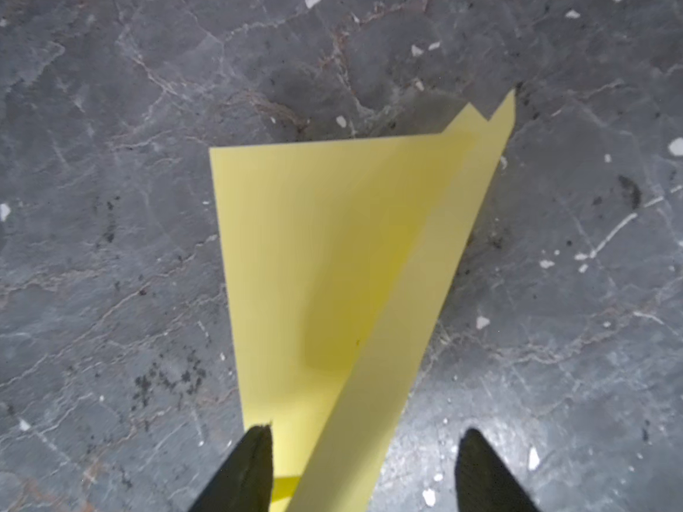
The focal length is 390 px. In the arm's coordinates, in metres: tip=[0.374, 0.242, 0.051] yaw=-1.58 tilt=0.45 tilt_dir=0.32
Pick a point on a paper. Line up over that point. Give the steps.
Paper: pixel (344, 219)
Spot straight below the gripper: (379, 374)
Offset right in the picture ≈ -0.009 m
Offset up in the picture ≈ 0.050 m
Picture right, in the arm's axes = (cos(yaw), sin(yaw)) = (cos(-1.58), sin(-1.58)) = (-0.009, -1.000)
Picture up, in the arm's axes = (-sin(yaw), cos(yaw)) = (1.000, -0.009)
Move = offset right × picture right + offset up × picture up = -0.009 × (-0.009, -1.000) + 0.050 × (1.000, -0.009) = (0.050, 0.009) m
Target = tip + move = (0.374, 0.242) + (0.050, 0.009) = (0.424, 0.251) m
Length of the move = √(0.050² + 0.009²) = 0.051 m
Lined up already (within 0.02 m)? 0.051 ≥ 0.02, so no
